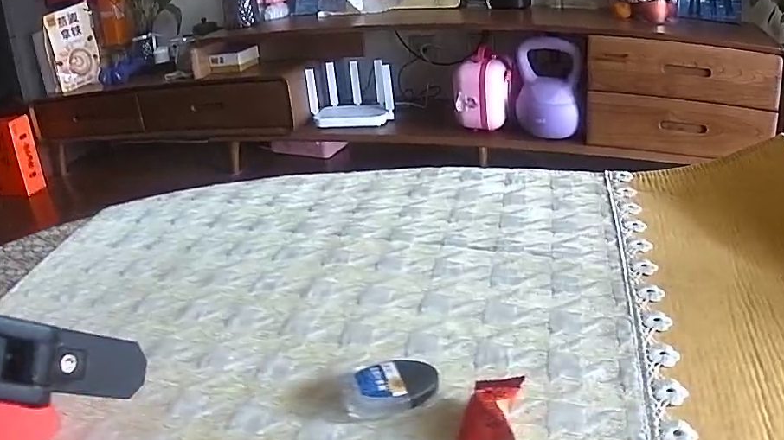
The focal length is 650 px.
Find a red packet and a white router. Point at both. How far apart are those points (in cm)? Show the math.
Red packet: at (483, 433), depth ≈ 30.7 cm
White router: at (339, 86), depth ≈ 187.6 cm
Offset in the image plane ≈ 77.5 cm
Depth offset = 187.6 - 30.7 = 156.9 cm
Distance = sqrt(offset in the image plane^2 + depth offset^2) = sqrt(77.5^2 + 156.9^2) = 175.0 cm
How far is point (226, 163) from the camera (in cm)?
208.8
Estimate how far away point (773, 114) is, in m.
1.313
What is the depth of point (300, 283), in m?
0.470
